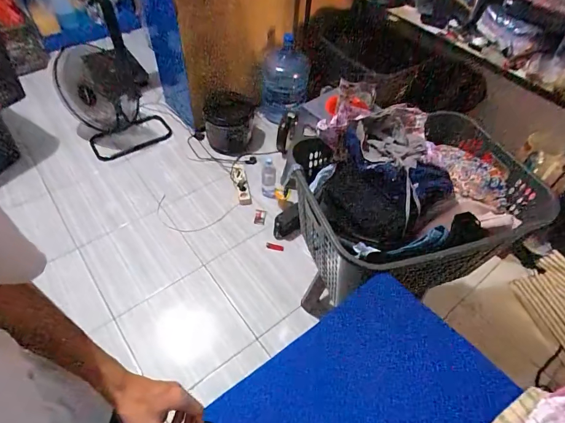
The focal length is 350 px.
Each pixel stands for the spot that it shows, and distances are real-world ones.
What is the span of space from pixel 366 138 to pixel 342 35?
1.221 meters

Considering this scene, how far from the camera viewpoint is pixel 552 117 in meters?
1.331

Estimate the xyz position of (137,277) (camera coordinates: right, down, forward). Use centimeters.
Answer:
(-62.8, 28.7, 151.7)

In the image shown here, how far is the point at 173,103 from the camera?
2246mm

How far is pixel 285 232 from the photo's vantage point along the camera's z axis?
62.77 inches

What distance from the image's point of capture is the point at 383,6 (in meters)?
1.421

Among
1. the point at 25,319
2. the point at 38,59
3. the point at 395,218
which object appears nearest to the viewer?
the point at 25,319

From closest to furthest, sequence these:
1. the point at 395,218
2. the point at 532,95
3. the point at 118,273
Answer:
the point at 395,218 < the point at 532,95 < the point at 118,273

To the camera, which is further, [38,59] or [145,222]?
[38,59]

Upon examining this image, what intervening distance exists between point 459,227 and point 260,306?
3.099ft

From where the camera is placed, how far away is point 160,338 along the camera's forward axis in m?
1.421

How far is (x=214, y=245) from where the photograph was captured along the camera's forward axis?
5.182 feet

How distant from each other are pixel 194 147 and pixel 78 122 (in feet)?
2.098

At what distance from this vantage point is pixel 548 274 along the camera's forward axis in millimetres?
1612

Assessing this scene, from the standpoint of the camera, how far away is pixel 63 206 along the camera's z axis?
169.7 cm

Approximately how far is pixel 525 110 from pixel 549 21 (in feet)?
1.025

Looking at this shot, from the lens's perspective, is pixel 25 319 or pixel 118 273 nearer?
pixel 25 319

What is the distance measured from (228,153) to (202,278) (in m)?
0.764

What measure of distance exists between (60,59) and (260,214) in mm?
1486

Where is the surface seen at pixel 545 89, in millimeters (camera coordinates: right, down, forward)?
(922, -429, 1224)

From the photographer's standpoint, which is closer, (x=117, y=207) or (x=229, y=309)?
(x=229, y=309)

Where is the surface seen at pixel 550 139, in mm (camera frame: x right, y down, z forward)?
(1101, -296, 1434)

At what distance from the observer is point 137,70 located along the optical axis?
2.196 meters
